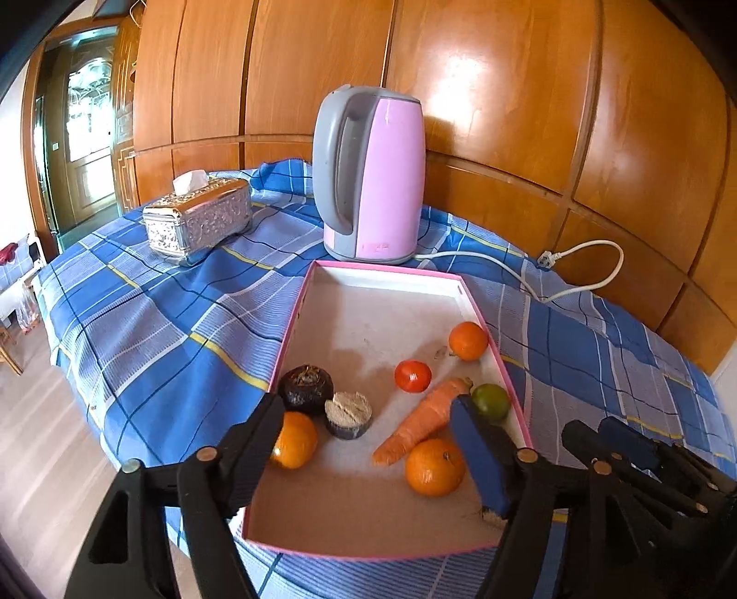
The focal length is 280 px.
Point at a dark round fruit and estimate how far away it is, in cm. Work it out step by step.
Position in the image: (305, 387)
Edges: (278, 383), (333, 394)
Apparent span = √((333 − 278)² + (394 − 383)²) = 56 px
Actual span ≈ 4.2 cm
Depth = focal length × actual span ÷ apparent span = 280 × 4.2 ÷ 56 = 21.0 cm
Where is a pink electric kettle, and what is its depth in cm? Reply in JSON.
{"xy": [369, 132], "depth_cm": 27.5}
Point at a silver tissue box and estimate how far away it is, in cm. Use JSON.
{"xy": [185, 225], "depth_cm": 32.9}
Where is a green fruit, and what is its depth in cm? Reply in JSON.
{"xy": [489, 398], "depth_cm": 20.2}
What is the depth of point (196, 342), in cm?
24.7
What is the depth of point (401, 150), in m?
0.298
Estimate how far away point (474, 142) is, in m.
0.416
